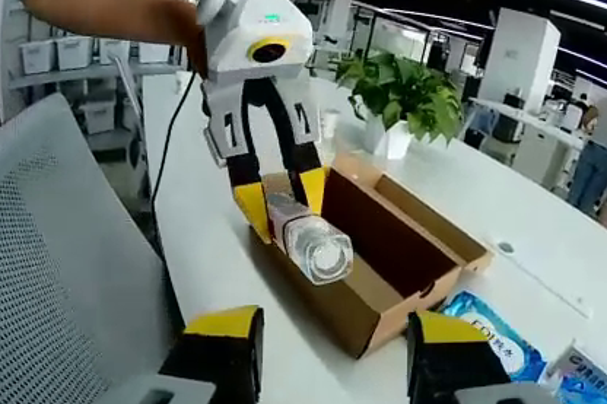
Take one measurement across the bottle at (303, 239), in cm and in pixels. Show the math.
Physical size ≈ 3.2 cm
Endpoints: (287, 256), (324, 219)
Size in the image = √((324 − 287)² + (256 − 219)²) = 52 px
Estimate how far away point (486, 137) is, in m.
3.989
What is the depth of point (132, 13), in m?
0.219
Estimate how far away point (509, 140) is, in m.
4.192
